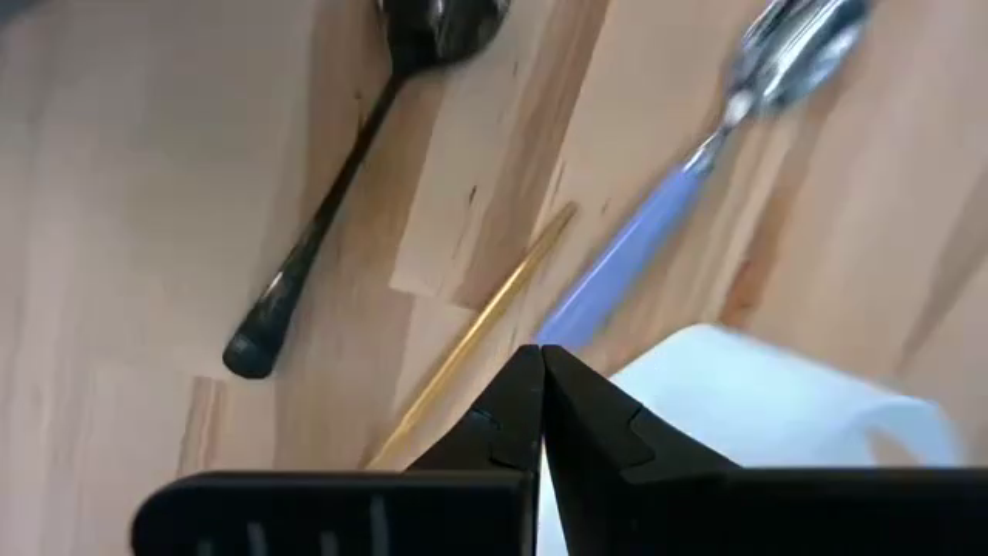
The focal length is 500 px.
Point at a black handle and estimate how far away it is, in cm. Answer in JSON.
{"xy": [252, 349], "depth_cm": 16.8}
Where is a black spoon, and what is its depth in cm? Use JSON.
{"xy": [440, 30], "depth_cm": 15.0}
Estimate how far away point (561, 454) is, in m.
0.09
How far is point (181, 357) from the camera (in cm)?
16.7
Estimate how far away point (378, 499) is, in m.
0.04
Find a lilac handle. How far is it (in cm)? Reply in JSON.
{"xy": [592, 300], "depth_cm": 18.8}
